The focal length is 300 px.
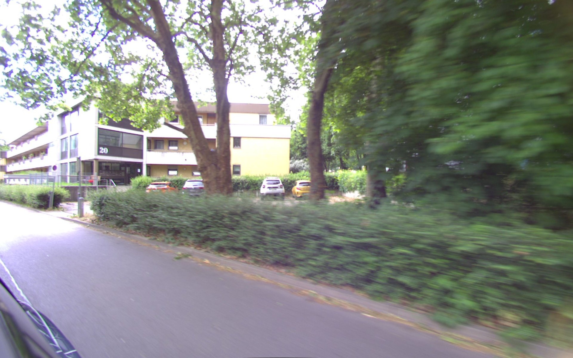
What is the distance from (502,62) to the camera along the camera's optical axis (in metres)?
2.45

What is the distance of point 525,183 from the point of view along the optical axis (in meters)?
3.65

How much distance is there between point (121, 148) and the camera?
1129 inches

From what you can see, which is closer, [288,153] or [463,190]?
[463,190]

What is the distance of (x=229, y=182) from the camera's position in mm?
8891

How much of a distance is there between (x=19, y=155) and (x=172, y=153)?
139 ft

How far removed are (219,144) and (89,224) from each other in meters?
5.40

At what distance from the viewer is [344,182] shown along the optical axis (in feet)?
83.6

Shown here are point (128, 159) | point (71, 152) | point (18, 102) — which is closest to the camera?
point (18, 102)

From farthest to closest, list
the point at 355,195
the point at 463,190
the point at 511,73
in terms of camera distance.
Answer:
the point at 355,195 > the point at 463,190 > the point at 511,73

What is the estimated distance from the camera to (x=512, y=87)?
2.58 meters

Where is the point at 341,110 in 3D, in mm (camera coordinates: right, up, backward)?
(1570, 1711, -7814)

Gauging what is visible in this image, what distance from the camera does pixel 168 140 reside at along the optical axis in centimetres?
3230

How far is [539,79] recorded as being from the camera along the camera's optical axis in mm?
2283

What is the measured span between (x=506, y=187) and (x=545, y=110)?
1.88 m

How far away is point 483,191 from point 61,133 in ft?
136

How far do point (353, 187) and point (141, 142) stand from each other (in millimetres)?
27183

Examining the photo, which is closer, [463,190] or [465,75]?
[465,75]

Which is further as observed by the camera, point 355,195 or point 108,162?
point 108,162

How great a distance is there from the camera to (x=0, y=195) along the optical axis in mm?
26224

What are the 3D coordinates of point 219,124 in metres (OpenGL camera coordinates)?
(-1.88, 1.58, -8.97)

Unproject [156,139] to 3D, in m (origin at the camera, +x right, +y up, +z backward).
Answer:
(-13.56, 4.01, -32.19)

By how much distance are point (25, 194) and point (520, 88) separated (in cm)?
2381
